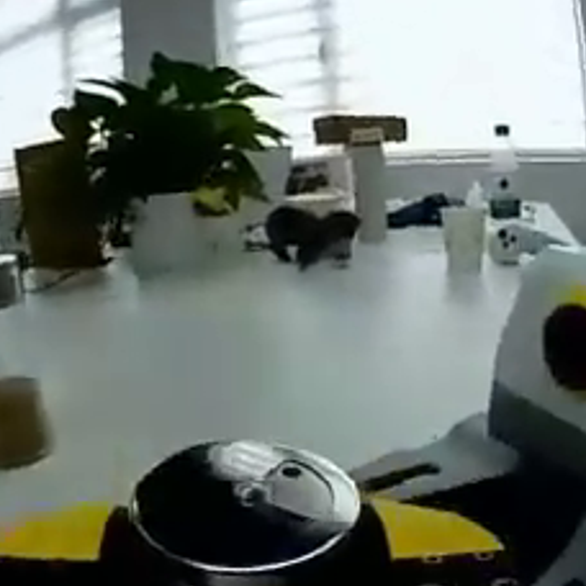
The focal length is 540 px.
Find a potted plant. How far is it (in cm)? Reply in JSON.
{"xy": [165, 145], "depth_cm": 85.0}
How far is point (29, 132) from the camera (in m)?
3.467
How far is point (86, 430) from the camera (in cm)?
34.1
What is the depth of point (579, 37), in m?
1.733
